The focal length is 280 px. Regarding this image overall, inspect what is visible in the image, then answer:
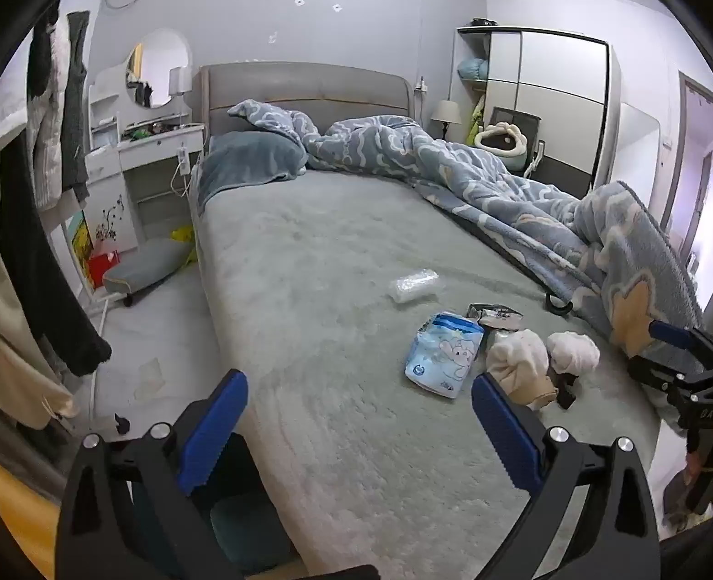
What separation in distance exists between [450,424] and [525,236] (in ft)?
1.345

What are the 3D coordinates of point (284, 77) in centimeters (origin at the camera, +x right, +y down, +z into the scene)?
(-44.1, -129.9, 131.1)

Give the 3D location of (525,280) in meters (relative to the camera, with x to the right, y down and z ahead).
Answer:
(0.300, -0.017, 0.433)

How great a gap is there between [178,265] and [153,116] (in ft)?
3.164

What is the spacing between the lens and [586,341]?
0.239 metres

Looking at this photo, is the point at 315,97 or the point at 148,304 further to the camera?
the point at 315,97

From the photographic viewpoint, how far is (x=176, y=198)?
1.414 m

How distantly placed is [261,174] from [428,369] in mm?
887

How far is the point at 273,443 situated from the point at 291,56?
2.047m

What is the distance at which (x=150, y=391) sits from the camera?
0.643 metres

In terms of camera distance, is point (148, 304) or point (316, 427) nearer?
point (316, 427)

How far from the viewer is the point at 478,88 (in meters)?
2.087

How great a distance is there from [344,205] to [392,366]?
0.496 m

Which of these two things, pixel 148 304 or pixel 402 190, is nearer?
pixel 402 190

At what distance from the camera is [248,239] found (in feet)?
1.677

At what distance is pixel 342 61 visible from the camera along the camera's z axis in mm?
1512

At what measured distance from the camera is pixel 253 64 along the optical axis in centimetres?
120.0

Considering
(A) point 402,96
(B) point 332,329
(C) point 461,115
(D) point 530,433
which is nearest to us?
(D) point 530,433

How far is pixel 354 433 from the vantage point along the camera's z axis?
21.1 centimetres

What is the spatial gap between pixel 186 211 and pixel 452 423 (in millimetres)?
1828

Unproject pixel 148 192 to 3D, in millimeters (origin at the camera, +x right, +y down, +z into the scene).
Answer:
(-1256, -593, 1278)

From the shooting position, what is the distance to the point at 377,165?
0.962 metres

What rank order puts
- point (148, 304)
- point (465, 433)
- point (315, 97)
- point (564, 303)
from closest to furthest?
point (465, 433), point (564, 303), point (148, 304), point (315, 97)
